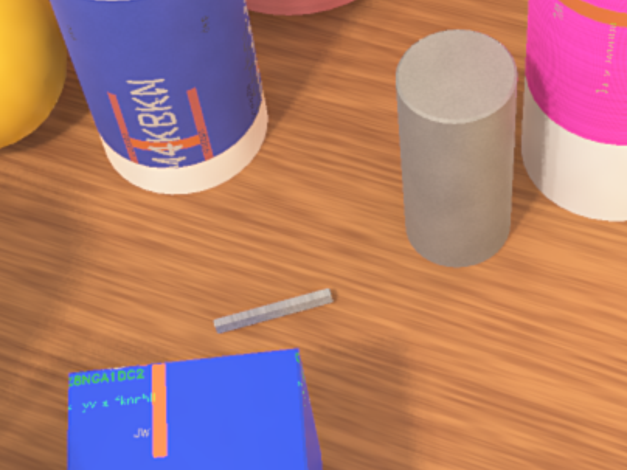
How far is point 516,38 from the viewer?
504 mm

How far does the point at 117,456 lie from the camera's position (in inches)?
13.87

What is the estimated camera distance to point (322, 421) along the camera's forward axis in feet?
1.403

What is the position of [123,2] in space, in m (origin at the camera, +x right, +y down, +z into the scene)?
(-0.054, -0.066, 0.402)

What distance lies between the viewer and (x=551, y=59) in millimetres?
412

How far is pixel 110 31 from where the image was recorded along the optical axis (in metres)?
0.413

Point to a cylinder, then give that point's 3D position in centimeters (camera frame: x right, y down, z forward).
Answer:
(457, 145), at (4.0, -2.5, 39.9)

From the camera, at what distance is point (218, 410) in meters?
0.357

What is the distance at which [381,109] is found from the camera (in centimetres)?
49.2

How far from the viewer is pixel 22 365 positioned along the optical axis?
1.472 feet

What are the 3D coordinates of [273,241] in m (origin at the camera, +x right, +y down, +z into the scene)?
(-0.013, 0.002, 0.466)
